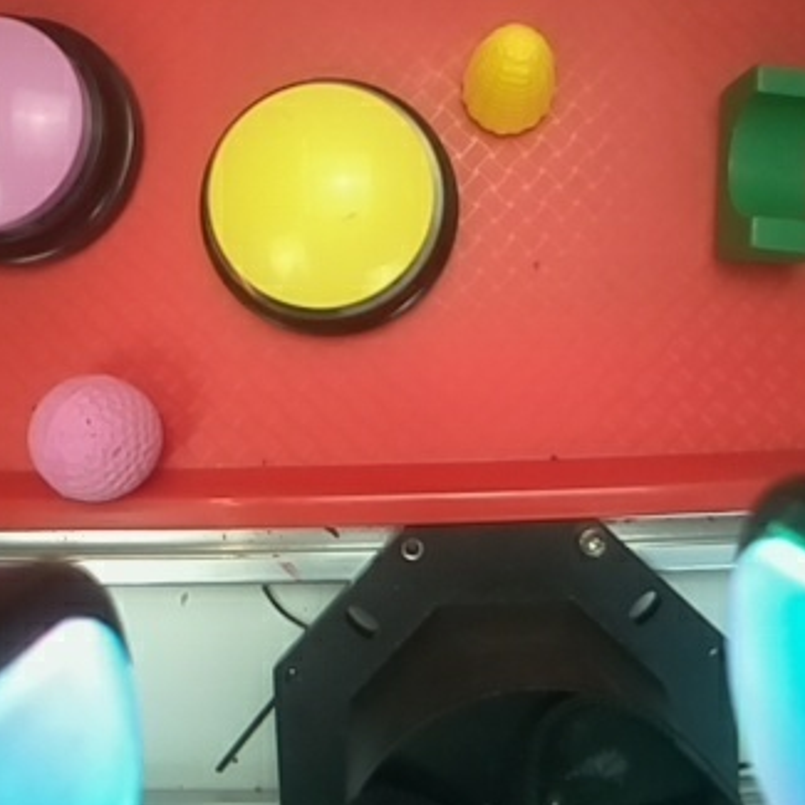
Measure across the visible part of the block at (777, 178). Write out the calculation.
Actual size ≈ 6.4 cm
Edge pixels: (773, 264), (783, 69)
Size in the image = sqrt((783 - 773)^2 + (264 - 69)^2) = 195 px
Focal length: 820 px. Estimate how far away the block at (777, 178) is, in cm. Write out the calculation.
Distance from the camera = focal length * actual size / size in the image = 820 * 6.4 / 195 = 26.9 cm
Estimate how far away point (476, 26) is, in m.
0.30
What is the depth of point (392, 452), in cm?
29.2
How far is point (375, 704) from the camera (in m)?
0.24
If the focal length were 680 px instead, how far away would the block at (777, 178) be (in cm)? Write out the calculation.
Distance from the camera = focal length * actual size / size in the image = 680 * 6.4 / 195 = 22.3 cm
